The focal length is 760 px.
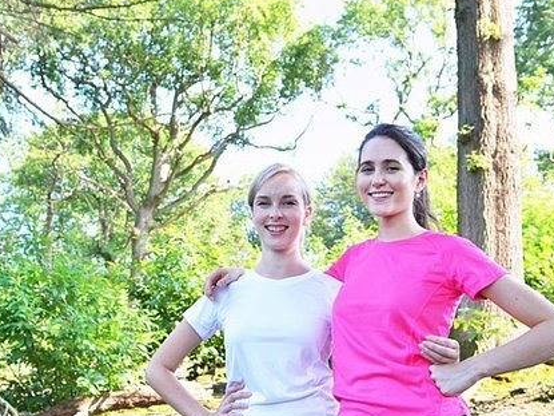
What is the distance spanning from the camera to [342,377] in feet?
6.56

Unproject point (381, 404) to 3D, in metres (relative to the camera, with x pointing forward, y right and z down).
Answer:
(1.90, 0.26, 0.49)

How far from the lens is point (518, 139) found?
681 centimetres

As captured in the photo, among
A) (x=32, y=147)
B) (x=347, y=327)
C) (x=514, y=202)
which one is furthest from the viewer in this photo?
(x=32, y=147)

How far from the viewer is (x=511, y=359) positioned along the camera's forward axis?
5.98ft

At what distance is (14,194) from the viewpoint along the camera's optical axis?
83.6 ft

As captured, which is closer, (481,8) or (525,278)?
(481,8)

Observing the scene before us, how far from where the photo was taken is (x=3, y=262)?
6.73 meters

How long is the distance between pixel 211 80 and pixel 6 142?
19.0 ft

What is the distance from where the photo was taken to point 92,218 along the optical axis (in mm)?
26416

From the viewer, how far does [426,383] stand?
1.89 m

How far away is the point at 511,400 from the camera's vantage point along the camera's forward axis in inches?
248

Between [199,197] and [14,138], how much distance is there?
649 cm

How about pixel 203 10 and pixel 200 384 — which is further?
pixel 203 10

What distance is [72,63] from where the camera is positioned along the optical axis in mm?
19681

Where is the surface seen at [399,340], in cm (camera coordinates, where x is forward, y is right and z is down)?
(190, 30, 33)

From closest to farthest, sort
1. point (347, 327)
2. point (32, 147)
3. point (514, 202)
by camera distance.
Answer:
point (347, 327), point (514, 202), point (32, 147)

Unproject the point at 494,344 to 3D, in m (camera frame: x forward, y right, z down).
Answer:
(6.51, 1.83, 1.15)

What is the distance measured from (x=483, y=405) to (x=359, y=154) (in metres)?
4.70

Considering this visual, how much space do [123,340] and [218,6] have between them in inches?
550

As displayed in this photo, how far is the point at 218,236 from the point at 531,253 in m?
17.6

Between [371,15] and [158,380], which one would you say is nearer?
[158,380]

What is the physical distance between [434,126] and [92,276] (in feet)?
13.9
